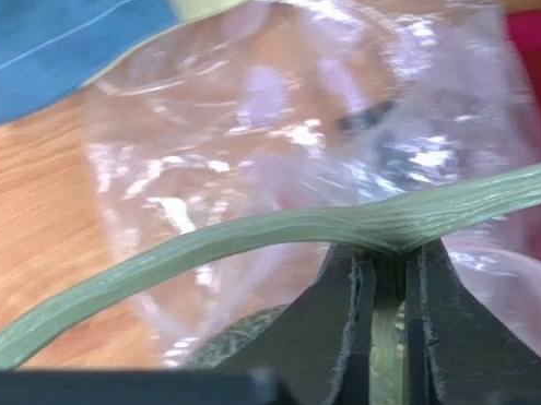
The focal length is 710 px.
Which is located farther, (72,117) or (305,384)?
(72,117)

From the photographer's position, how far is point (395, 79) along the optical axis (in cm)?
29.4

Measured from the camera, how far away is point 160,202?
1.127 ft

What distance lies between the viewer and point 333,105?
30.2cm

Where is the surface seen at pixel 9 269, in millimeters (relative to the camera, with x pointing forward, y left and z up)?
(372, 123, -31)

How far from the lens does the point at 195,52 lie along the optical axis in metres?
0.330

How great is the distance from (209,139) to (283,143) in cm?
3.7

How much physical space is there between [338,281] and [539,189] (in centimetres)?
4.0

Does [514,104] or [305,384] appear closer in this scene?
[305,384]

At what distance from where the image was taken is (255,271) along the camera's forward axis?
0.322 m

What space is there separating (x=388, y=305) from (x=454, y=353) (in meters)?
0.043

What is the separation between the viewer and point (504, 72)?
0.279 m

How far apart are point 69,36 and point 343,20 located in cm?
11.0

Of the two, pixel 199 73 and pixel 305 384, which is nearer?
pixel 305 384

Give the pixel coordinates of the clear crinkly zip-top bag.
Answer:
(344, 107)

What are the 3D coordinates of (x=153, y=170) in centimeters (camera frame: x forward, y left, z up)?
(34.4, 5.2, 1.5)

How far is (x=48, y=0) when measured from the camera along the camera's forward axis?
0.275m

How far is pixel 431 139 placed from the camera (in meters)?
0.284
